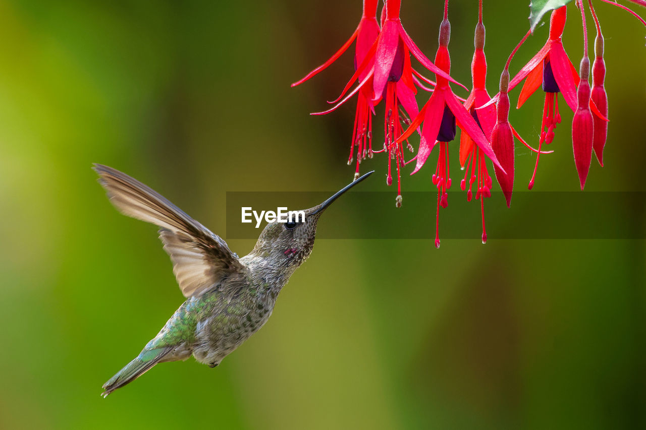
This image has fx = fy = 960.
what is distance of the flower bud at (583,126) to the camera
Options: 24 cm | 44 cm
24 cm
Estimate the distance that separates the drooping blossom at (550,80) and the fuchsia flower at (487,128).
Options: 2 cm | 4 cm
2 cm
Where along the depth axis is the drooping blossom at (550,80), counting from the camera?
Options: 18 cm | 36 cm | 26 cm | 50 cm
26 cm
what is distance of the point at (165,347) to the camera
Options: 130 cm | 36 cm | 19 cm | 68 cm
36 cm
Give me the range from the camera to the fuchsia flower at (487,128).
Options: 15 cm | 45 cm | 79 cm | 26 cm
26 cm
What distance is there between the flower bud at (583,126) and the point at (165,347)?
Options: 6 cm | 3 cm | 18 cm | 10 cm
18 cm
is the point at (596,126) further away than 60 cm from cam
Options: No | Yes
No
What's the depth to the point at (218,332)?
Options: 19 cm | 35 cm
35 cm
